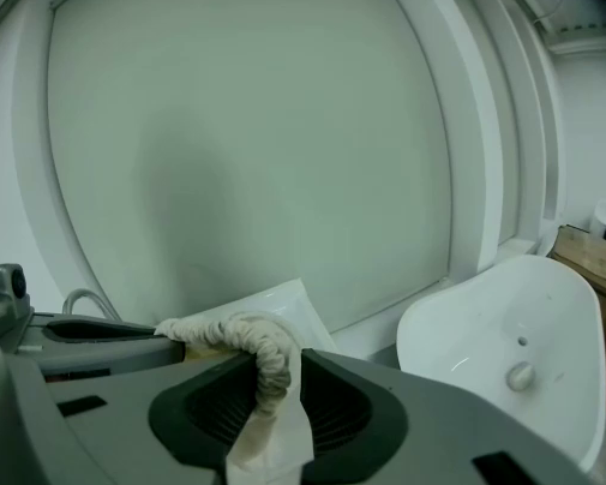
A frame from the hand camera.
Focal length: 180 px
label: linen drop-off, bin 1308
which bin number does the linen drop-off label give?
bin 1308

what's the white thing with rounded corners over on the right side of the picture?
it's a white sink basin with a drain in it.

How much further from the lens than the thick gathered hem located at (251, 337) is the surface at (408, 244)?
Roughly 0.632 m farther from the camera.

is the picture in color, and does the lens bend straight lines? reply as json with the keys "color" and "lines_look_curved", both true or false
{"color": true, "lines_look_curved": true}

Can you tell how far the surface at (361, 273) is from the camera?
I'd estimate 0.690 m.

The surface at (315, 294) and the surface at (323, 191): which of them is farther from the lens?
It's the surface at (315, 294).

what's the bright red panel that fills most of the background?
the big panel in the background isn't red, it's a pale grey-green.

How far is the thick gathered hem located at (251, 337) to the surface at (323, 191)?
I get 0.536 m.

